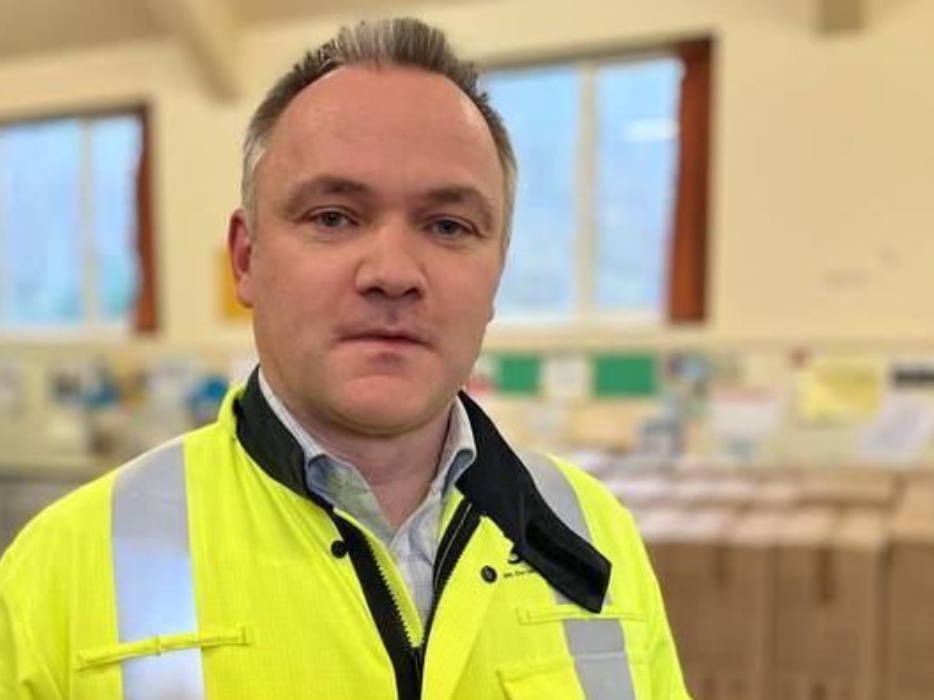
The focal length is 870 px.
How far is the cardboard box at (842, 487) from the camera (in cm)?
250.4
